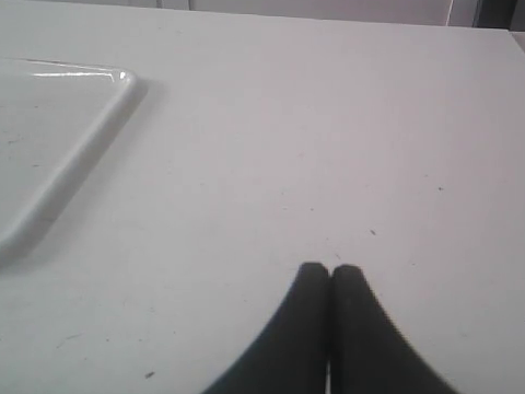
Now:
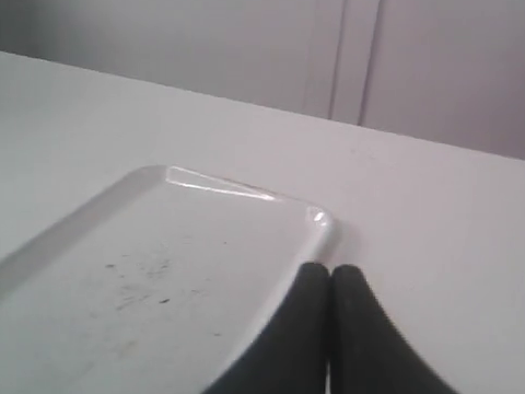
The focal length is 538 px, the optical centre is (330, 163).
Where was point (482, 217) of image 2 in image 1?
[273, 58]
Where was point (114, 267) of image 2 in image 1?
out of view
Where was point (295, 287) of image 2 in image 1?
on the gripper
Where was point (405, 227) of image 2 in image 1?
[204, 75]
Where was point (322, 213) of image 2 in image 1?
[124, 73]
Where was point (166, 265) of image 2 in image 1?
out of view
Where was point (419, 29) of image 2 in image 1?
out of view
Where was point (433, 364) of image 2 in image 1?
[220, 160]
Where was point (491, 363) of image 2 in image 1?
[266, 152]
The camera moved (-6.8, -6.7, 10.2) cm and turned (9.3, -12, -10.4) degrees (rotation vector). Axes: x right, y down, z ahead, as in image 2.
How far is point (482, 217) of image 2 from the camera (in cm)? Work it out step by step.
Same point in image 1: (273, 58)
Lens distortion: small
With the camera's turn undone = (273, 58) rotated by (-9.3, 12, 10.4) degrees = (397, 148)
Shift in x = 397 − 482 = -85 px
Pixels from centre = 397 − 330 = 67 px
Depth = (focal length × move right − pixels from centre × move ahead) ÷ shift = (538 × (-6.8) − 67 × 10.2) ÷ (-85) = (-3658.4 − 683.4) ÷ (-85) = -4341.8 ÷ (-85) = 51.1 cm
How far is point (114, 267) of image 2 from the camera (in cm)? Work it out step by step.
Same point in image 1: out of view, so can't triangulate
Depth by eye ≈ 38.9 cm
